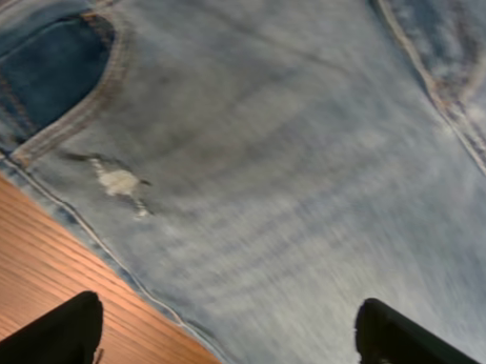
The camera's distance to the pocket located at (35,73) comes out to 172 millimeters.
The fingertips would draw level with the denim located at (291,153) after a forward move of 112 millimeters.
To point right at the pocket located at (35,73), I need to shift 99 millimeters to the left and 50 millimeters up.
Centering the claw on the denim located at (291,153) means moving it 35 millimeters to the right and 6 millimeters up.
